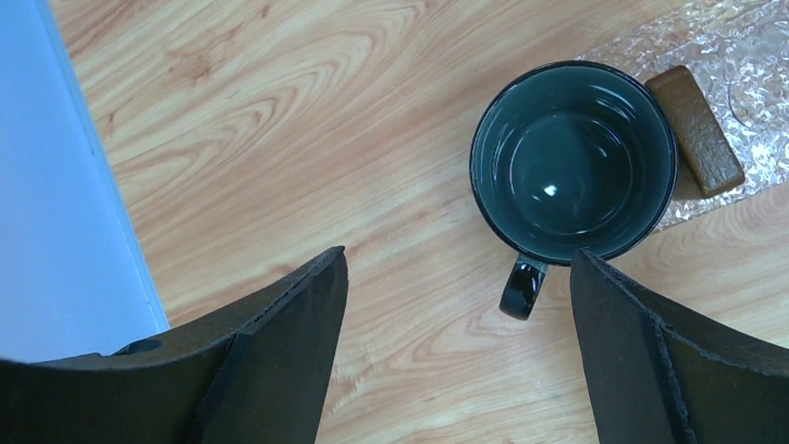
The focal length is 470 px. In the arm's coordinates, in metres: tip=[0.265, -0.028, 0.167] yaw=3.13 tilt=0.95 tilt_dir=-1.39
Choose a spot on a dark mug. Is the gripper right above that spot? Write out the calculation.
Dark mug: at (570, 162)
Going straight down, the gripper lands at: (522, 240)
Offset right in the image ≈ 0.030 m
Offset up in the image ≈ 0.048 m
Image right, in the arm's axes = (cos(yaw), sin(yaw)) = (cos(3.13), sin(3.13)) = (-1.000, 0.012)
Image up, in the arm's axes = (-sin(yaw), cos(yaw)) = (-0.012, -1.000)
Move = offset right × image right + offset up × image up = 0.030 × (-1.000, 0.012) + 0.048 × (-0.012, -1.000) = (-0.031, -0.048) m
Goal = tip + move = (0.265, -0.028) + (-0.031, -0.048) = (0.234, -0.076) m
Length of the move = √((-0.031)² + (-0.048)²) = 0.057 m
Lined up (within 0.02 m)? 0.057 ≥ 0.02, so no
